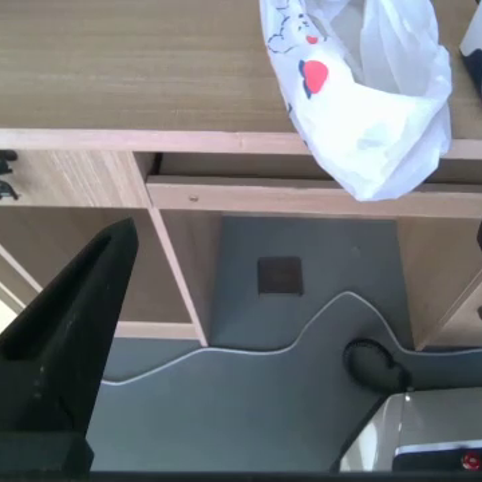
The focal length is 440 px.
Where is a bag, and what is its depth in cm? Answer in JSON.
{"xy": [338, 81], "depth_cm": 32.5}
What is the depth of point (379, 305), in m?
1.09
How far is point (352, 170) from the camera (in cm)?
36.6
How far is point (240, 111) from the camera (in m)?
0.45
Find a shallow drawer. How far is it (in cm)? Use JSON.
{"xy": [58, 178], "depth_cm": 52.2}
